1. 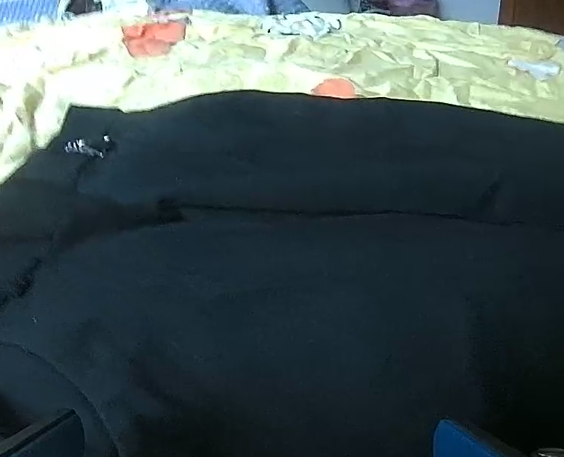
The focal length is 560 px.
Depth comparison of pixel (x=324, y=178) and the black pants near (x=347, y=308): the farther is pixel (x=324, y=178).
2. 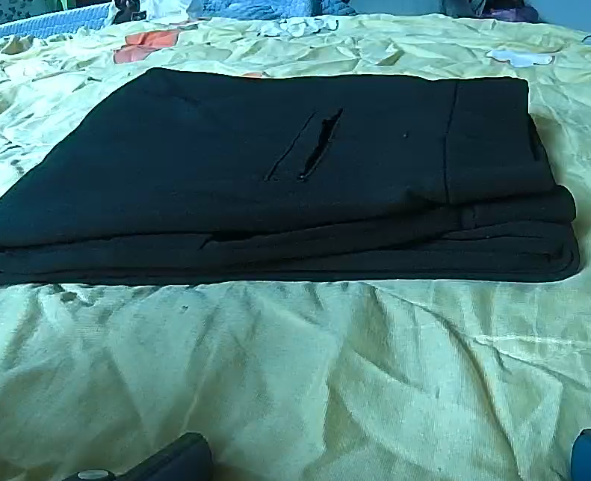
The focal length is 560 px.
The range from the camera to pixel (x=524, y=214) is twenty centimetres.
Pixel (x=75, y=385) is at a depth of seventeen centimetres.
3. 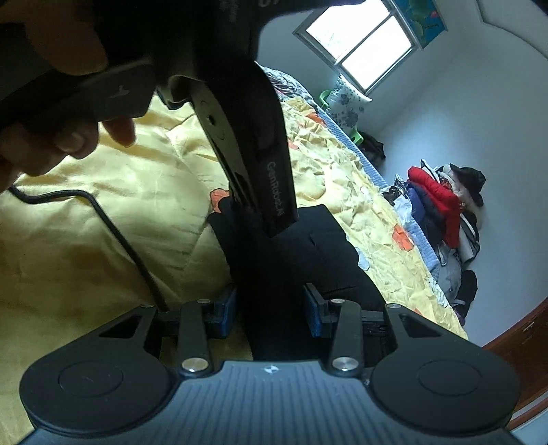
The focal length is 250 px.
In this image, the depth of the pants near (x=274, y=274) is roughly seventeen centimetres.
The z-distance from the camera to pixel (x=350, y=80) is two hundred sixteen centimetres.
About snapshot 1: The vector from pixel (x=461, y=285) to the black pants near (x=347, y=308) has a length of five centimetres.
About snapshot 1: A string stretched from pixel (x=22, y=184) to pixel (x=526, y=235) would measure twenty-eight centimetres.
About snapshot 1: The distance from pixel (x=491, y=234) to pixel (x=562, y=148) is ten centimetres.
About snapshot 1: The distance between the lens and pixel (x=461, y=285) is twenty-four centimetres.
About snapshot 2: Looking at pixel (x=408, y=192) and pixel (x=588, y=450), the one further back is pixel (x=408, y=192).
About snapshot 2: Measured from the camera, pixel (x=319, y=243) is twenty-one centimetres away.
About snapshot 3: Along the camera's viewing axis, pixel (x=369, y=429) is four centimetres out.
